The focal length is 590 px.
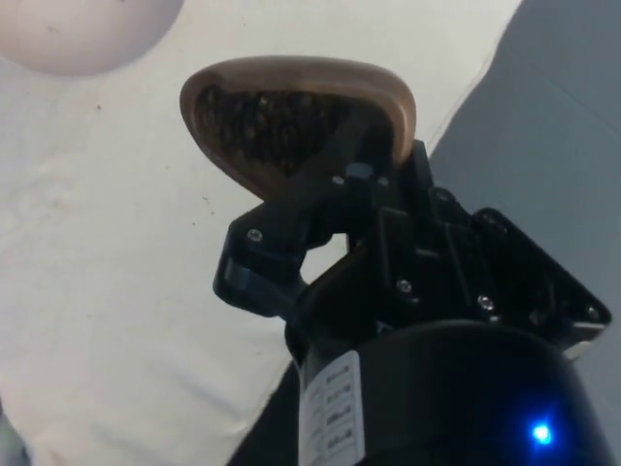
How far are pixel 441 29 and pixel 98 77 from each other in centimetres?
31.4

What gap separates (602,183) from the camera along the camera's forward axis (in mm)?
1068

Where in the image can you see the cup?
(296, 115)

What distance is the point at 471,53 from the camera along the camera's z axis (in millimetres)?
596

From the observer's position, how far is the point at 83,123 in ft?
1.370

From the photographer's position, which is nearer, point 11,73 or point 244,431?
point 11,73

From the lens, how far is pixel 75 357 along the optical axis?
602 mm

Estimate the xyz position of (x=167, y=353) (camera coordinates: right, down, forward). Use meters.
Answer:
(-0.170, 0.129, 0.694)

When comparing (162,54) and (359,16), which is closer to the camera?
(162,54)

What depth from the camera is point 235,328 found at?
74.0 cm

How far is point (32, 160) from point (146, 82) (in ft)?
0.316

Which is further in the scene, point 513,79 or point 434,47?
point 513,79

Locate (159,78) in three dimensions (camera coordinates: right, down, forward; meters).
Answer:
(-0.109, -0.118, 0.425)

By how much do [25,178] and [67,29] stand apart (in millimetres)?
126

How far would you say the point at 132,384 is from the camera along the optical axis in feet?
2.298

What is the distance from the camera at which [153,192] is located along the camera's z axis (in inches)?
19.68

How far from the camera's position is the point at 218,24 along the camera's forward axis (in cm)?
42.0

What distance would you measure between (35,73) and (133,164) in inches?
4.26
